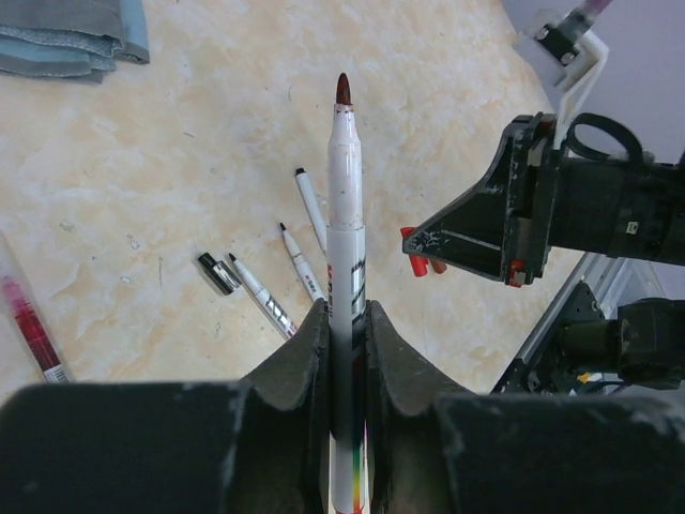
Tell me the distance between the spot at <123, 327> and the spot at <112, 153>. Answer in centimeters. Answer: 11.6
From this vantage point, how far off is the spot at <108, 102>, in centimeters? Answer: 28.3
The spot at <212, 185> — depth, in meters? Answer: 0.314
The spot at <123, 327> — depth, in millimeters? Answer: 265
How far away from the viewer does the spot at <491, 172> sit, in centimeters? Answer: 25.6
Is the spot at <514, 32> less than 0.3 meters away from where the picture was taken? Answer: no
